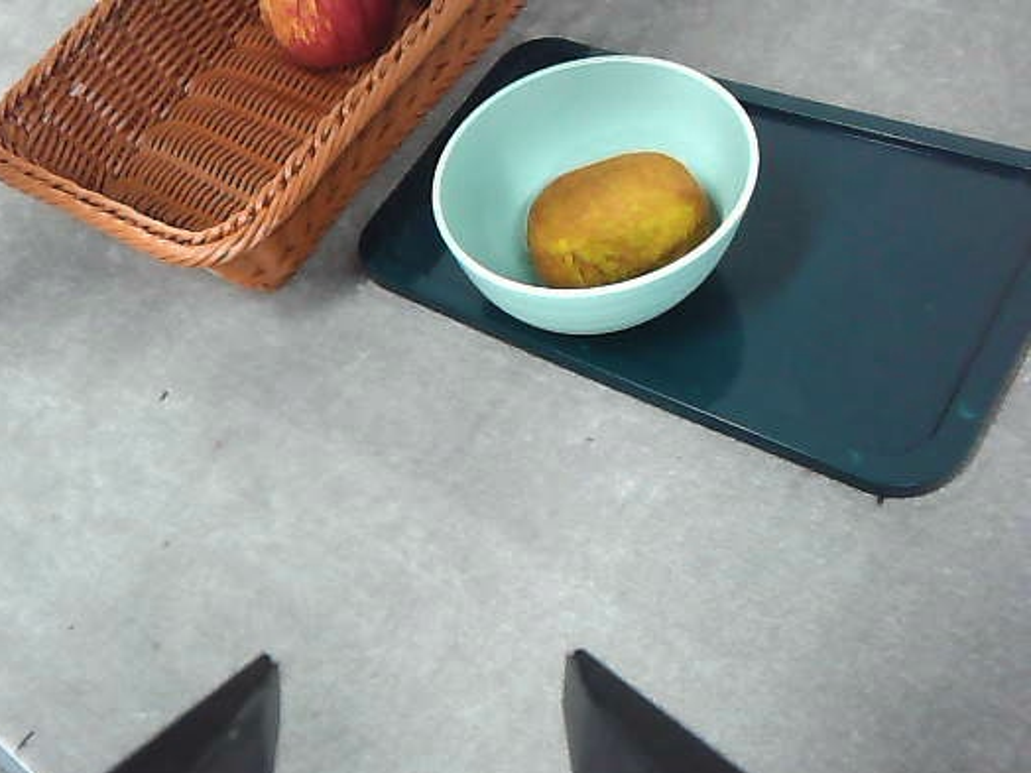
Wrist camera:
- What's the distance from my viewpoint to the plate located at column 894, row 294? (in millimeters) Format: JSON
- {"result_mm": 342}
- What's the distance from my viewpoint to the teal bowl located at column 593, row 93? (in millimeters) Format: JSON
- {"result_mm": 370}
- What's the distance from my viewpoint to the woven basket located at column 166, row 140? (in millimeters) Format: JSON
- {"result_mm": 487}
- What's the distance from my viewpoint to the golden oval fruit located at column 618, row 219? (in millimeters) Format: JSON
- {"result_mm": 336}
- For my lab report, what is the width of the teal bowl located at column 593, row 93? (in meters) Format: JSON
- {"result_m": 0.12}
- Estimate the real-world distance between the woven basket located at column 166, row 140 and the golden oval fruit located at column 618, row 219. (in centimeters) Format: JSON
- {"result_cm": 28}
